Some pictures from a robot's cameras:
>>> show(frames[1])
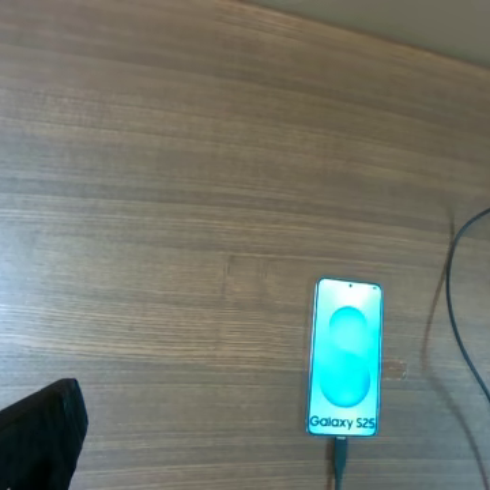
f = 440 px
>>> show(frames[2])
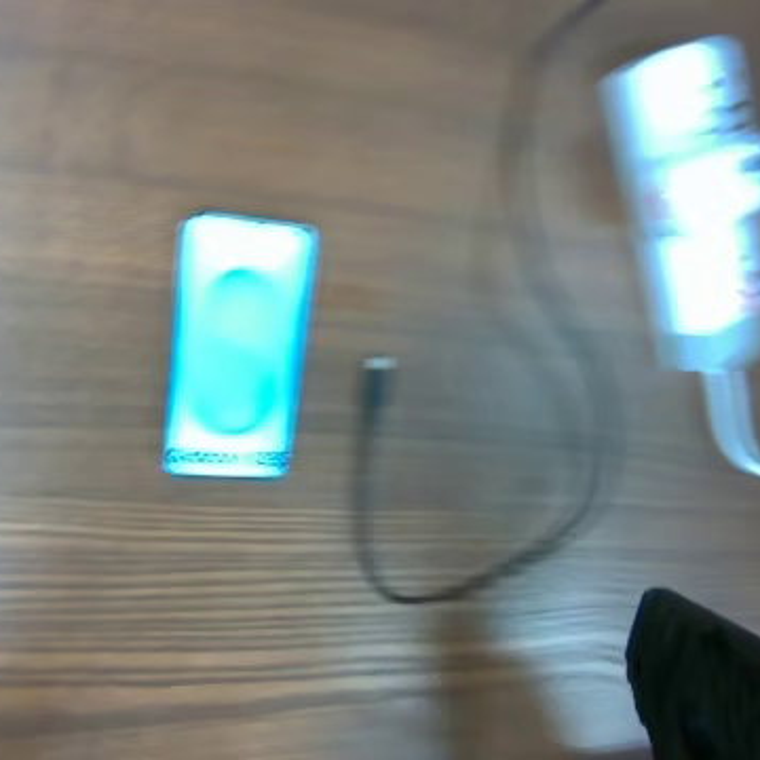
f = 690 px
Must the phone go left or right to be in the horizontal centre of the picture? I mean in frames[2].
Right
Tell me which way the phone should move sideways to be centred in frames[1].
Left
